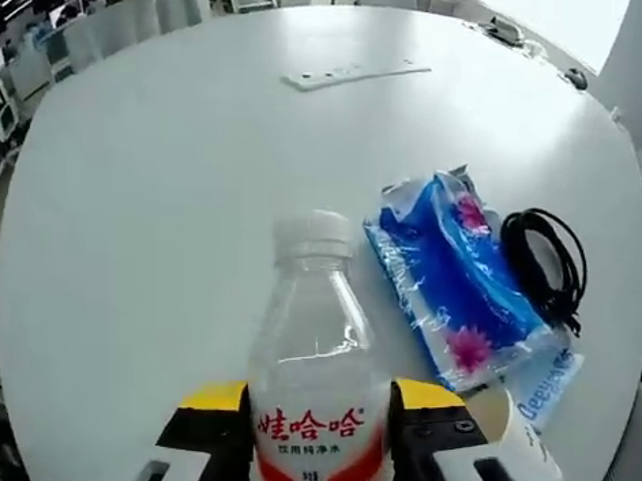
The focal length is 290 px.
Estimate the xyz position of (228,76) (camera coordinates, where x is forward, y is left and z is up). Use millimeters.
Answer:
(364, 137, 245)

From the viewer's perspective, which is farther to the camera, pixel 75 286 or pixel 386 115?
pixel 386 115

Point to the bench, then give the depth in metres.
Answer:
(150, 206), 0.220 metres

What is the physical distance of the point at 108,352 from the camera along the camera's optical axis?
0.487 ft

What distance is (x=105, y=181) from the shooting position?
235 mm

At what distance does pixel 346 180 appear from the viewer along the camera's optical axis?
25.0 centimetres

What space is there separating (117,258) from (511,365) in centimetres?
28.6

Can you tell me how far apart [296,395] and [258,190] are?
7.40 inches

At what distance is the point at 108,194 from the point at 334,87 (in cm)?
30.6

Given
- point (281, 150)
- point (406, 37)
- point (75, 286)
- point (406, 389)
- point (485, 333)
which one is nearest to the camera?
point (406, 389)

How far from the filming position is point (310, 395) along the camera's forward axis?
77 mm

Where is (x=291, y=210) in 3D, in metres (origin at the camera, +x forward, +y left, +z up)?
(0.227, 0.024, 0.024)

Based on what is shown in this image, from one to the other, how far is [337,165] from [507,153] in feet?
0.81

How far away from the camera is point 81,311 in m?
0.16

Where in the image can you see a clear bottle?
(314, 383)

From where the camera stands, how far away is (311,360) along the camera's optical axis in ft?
0.28

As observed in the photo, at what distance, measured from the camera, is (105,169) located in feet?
0.81

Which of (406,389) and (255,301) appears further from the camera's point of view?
(255,301)

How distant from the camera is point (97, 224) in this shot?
0.21 meters

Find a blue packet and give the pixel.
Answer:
(450, 274)
